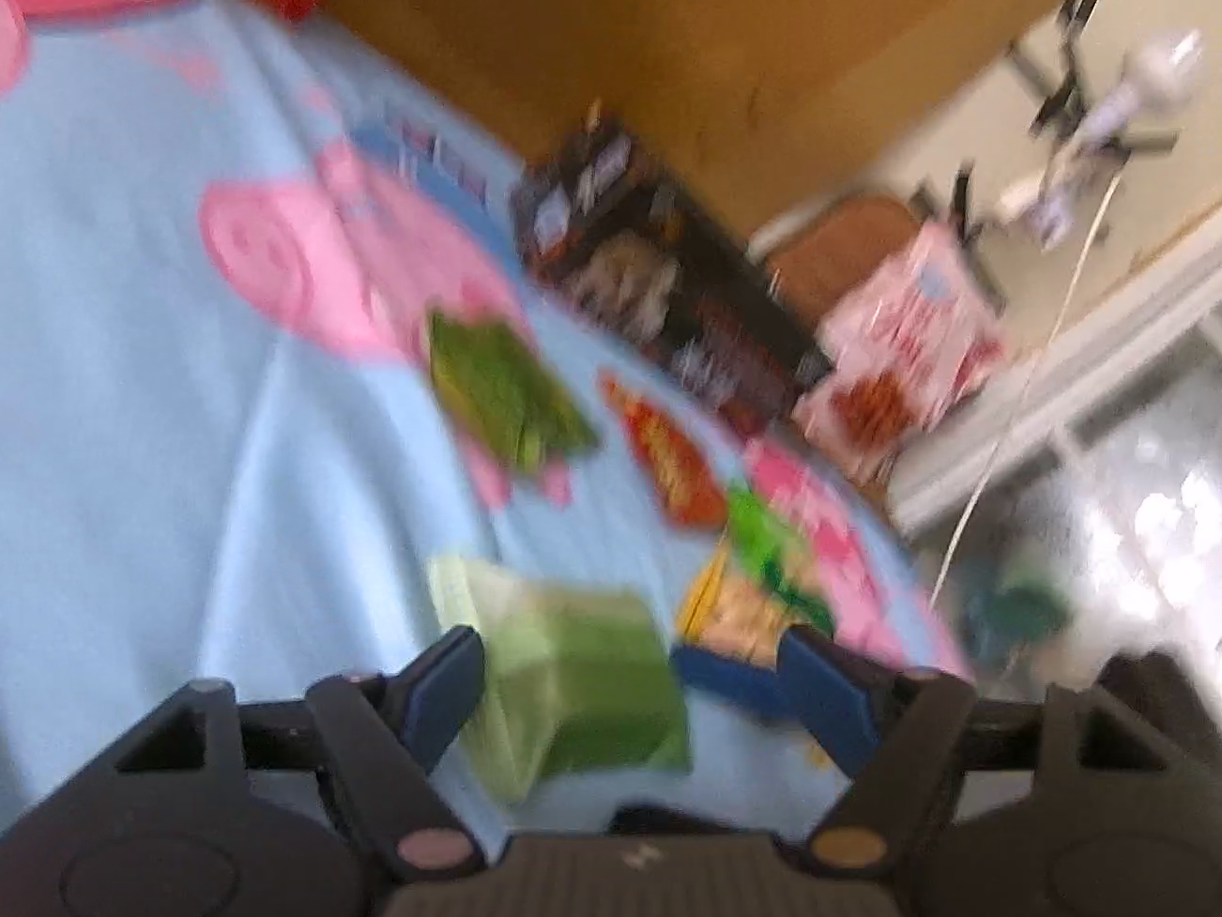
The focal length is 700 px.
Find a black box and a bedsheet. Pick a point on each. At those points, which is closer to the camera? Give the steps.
Black box: at (611, 228), depth ~ 32.2 cm
Bedsheet: at (167, 228), depth ~ 15.0 cm
Depths: 15.0 < 32.2
Answer: bedsheet
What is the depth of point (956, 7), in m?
0.43
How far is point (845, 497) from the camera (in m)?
0.61
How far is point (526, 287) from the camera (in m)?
0.32
